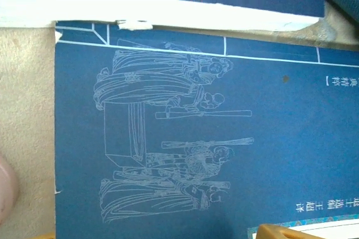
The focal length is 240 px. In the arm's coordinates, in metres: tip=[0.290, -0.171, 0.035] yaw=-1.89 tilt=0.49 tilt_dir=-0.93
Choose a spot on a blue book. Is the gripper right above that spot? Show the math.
Blue book: at (184, 156)
Where the gripper would land: (166, 237)
Gap right in the image: about 0.008 m
Gap up in the image: about 0.031 m
Image right, in the arm's axes = (cos(yaw), sin(yaw)) = (cos(-1.89), sin(-1.89)) = (-0.314, -0.949)
Image up, in the arm's axes = (-sin(yaw), cos(yaw)) = (0.949, -0.314)
Move = gap right * image right + gap up * image up = 0.008 * (-0.314, -0.949) + 0.031 * (0.949, -0.314) = (0.027, -0.017) m
Goal = tip + move = (0.290, -0.171) + (0.027, -0.017) = (0.317, -0.188) m
Distance to move = sqrt(0.027^2 + (-0.017)^2) = 0.032 m
Lined up (within 0.02 m)? 0.032 >= 0.02, so no
